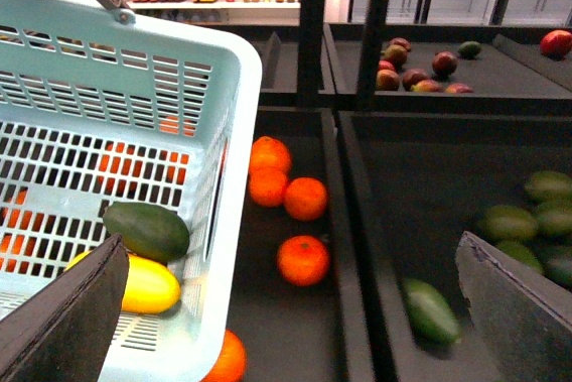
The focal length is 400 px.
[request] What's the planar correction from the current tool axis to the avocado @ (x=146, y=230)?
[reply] 12 cm left, 21 cm down
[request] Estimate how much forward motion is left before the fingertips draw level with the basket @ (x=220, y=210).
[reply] ~17 cm
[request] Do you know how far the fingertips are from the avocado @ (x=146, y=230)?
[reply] ~34 cm
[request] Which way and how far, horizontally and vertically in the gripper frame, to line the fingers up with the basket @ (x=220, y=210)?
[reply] 3 cm left, 12 cm down
